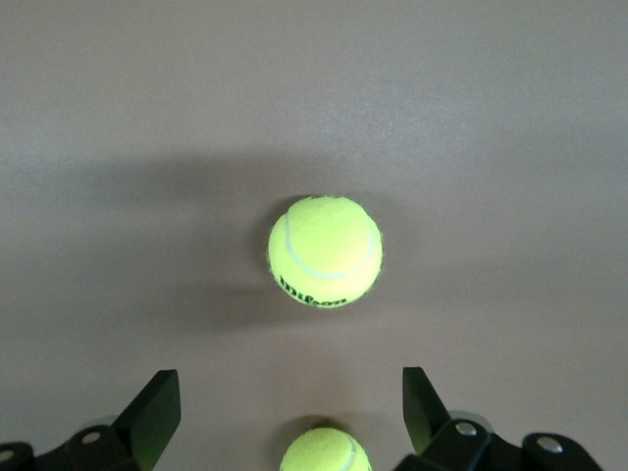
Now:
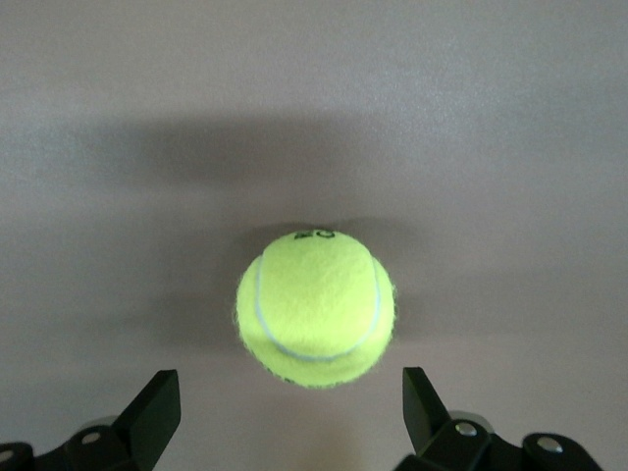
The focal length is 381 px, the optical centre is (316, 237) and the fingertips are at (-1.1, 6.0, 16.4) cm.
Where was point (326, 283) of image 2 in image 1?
[337, 224]
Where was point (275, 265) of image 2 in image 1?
[300, 214]
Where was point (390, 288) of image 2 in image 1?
[379, 235]
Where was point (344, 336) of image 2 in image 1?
[350, 259]
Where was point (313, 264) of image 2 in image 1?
[327, 212]
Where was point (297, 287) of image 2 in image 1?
[317, 227]
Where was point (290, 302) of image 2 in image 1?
[312, 237]
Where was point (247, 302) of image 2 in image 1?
[279, 241]
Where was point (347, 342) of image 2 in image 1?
[352, 265]
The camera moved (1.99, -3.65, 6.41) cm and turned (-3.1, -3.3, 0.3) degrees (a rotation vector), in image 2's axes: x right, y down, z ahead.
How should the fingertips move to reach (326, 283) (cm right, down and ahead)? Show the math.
In image 1: (337, 224)
Lens distortion: small
Without the rotation = (337, 224) rotated by (3.1, 3.3, -0.3) degrees = (359, 203)
Shift in y = 203 - 283 = -80 px
Pixels from centre = 203 - 237 = -34 px
Depth = (focal length * move down - pixels from centre * move ahead) / shift = (381 * (-3.65) - (-34) * 6.41) / (-80) = (-1390.65 - (-217.94)) / (-80) = -1172.71 / (-80) = 14.7 cm
Right of the camera = (x - centre x) * depth / focal length = (326 - 316) * 14.7 / 381 = 0.4 cm
Down from the camera = (y - centre y) * depth / focal length = (283 - 237) * 14.7 / 381 = 1.8 cm
From the fingertips = (right, down, depth) - fingertips = (0.4, 1.8, 14.7) - (-1.1, 6.0, 16.4) = (1.5, -4.2, -1.7) cm
Would the fingertips close on that exact spot? no
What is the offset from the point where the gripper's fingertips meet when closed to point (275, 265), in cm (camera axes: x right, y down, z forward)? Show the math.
In image 1: (300, 214)
Lens distortion: small
Without the rotation = (300, 214) rotated by (3.1, 3.3, -0.3) degrees = (322, 193)
Shift in y = 193 - 265 = -72 px
Pixels from centre = 193 - 237 = -44 px
Depth = (focal length * move down - pixels from centre * move ahead) / shift = (381 * (-3.65) - (-44) * 6.41) / (-72) = (-1390.65 - (-282.04)) / (-72) = -1108.61 / (-72) = 15.4 cm
Right of the camera = (x - centre x) * depth / focal length = (275 - 316) * 15.4 / 381 = -1.7 cm
Down from the camera = (y - centre y) * depth / focal length = (265 - 237) * 15.4 / 381 = 1.1 cm
From the fingertips = (right, down, depth) - fingertips = (-1.7, 1.1, 15.4) - (-1.1, 6.0, 16.4) = (-0.6, -4.9, -1.0) cm
Would the fingertips close on that exact spot? no
